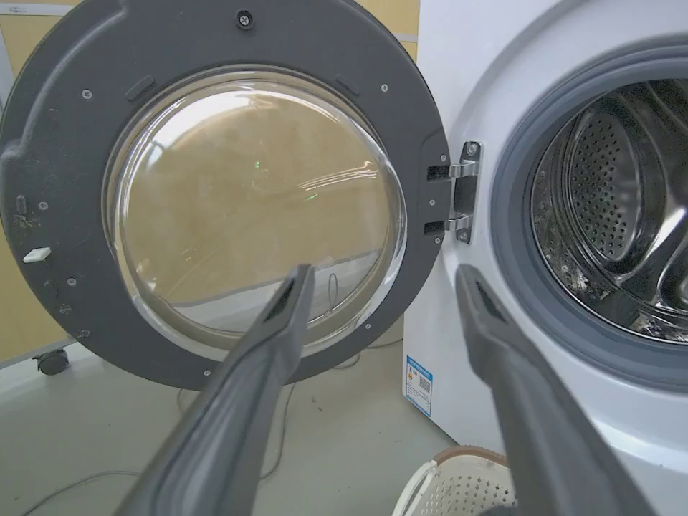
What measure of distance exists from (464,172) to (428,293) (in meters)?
0.211

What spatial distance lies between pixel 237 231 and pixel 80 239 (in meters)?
0.137

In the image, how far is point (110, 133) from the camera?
1.031 ft

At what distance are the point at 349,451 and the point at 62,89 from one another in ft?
2.149

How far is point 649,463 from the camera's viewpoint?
1.097ft

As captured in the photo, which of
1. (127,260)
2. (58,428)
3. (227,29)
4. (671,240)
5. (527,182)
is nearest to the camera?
(227,29)

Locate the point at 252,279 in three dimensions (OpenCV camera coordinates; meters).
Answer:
(-0.096, 0.022, 0.384)

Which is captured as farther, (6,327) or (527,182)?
(6,327)

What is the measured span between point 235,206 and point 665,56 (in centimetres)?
40.4

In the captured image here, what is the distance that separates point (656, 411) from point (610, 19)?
0.392m

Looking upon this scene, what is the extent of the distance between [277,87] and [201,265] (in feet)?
0.620

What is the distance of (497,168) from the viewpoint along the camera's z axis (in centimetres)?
42.0

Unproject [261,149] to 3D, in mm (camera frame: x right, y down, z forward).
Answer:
(-77, -103, 342)

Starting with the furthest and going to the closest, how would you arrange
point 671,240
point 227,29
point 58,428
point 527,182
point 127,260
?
point 58,428 → point 671,240 → point 527,182 → point 127,260 → point 227,29

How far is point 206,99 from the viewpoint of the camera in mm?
320

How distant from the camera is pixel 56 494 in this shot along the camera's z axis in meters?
0.602

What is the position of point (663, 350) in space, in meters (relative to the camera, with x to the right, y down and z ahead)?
(0.335, 0.098, 0.333)

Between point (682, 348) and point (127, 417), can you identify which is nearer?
point (682, 348)

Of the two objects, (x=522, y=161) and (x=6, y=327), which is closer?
(x=522, y=161)

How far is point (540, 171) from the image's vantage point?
41.5cm

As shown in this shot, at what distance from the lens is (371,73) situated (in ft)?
1.153

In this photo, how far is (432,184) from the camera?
42.5cm

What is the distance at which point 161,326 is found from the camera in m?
0.379
